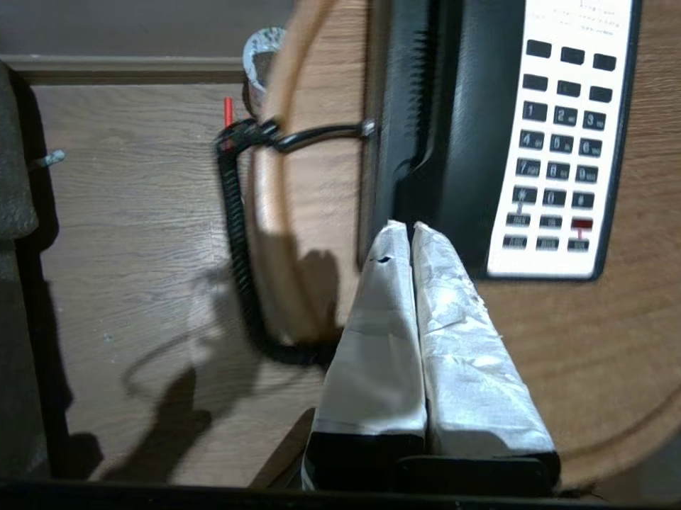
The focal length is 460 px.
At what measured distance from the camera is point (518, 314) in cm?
29.4

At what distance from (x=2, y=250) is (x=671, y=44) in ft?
2.467

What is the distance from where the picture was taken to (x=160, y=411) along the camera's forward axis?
811 mm

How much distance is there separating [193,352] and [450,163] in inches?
28.50

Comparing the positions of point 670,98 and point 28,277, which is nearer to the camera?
point 670,98

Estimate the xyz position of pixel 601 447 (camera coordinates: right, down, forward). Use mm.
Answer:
(187, 138, 313)

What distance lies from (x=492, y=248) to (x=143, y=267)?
2.275 ft

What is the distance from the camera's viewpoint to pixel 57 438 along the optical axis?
0.772 metres

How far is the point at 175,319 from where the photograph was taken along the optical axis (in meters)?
0.813

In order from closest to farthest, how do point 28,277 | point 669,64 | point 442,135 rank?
point 442,135 → point 669,64 → point 28,277

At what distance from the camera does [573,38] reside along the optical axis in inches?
9.57

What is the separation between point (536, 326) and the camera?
29.8 cm

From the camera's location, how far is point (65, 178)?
77.8cm

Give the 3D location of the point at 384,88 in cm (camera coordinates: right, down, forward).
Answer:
(2.2, -8.3, 22.7)

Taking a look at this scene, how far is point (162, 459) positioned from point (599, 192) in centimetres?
82.2

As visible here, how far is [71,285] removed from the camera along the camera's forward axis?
77.5 centimetres

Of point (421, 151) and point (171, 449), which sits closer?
point (421, 151)

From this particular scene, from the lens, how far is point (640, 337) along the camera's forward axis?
31.9 cm

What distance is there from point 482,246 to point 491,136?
5.1cm

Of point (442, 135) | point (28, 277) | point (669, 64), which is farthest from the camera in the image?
point (28, 277)

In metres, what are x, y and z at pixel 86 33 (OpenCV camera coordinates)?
(-0.347, -0.304, 0.647)

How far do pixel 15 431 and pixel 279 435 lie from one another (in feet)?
1.379

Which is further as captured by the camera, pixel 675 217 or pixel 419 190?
pixel 675 217
